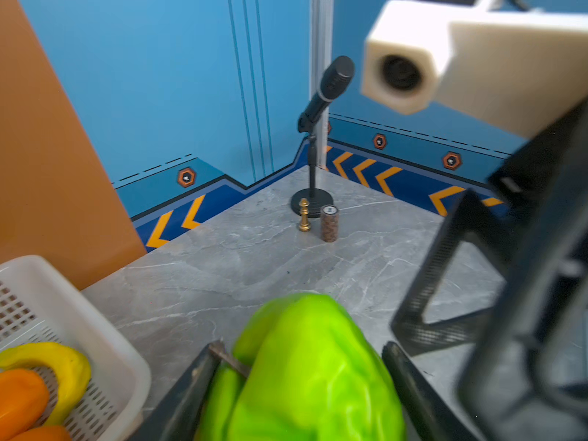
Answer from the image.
how far is it pixel <407, 298> to pixel <78, 346>
Answer in m.
=> 0.495 metres
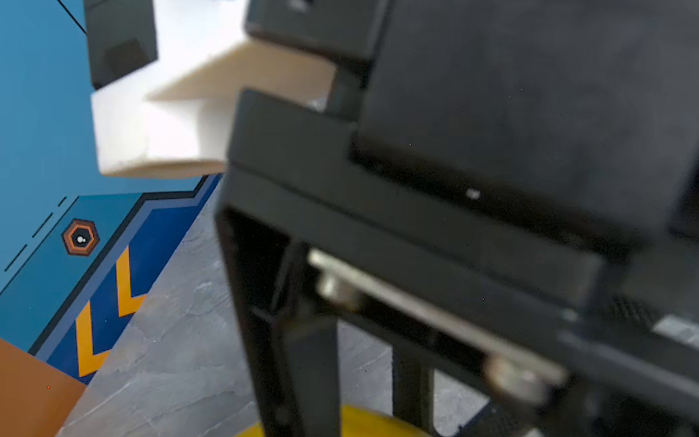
how far is it pixel <88, 264> to pixel <177, 11>
Answer in m.
=> 0.565 metres
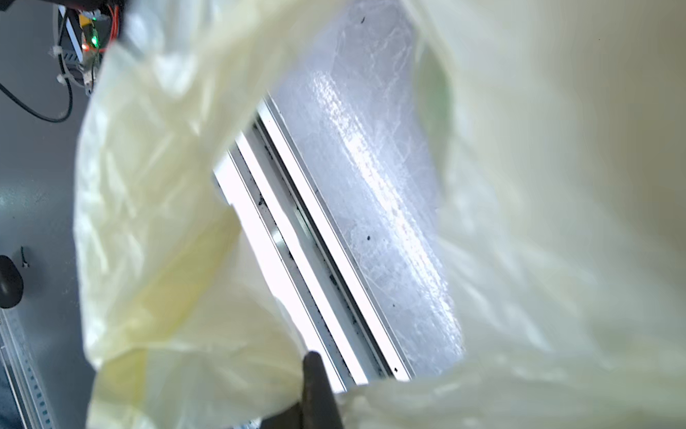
how far is it pixel <270, 386> to pixel <438, 238>
Answer in m.
=> 0.122 metres
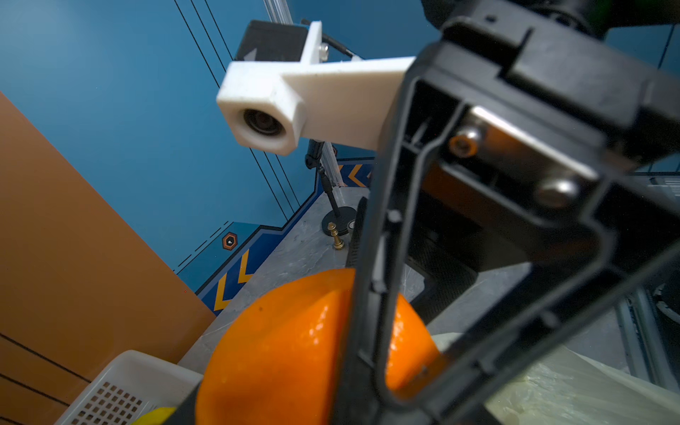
how far is it pixel <202, 75> to pixel <68, 24>
Answer in m.
=> 0.211 metres
